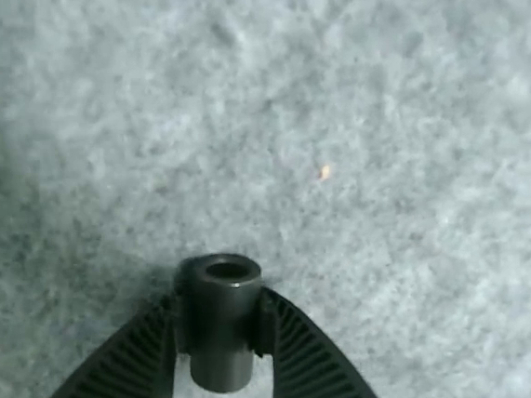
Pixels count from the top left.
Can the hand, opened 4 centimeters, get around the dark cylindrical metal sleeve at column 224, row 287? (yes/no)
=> yes
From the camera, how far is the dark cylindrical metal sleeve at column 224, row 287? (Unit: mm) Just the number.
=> 101
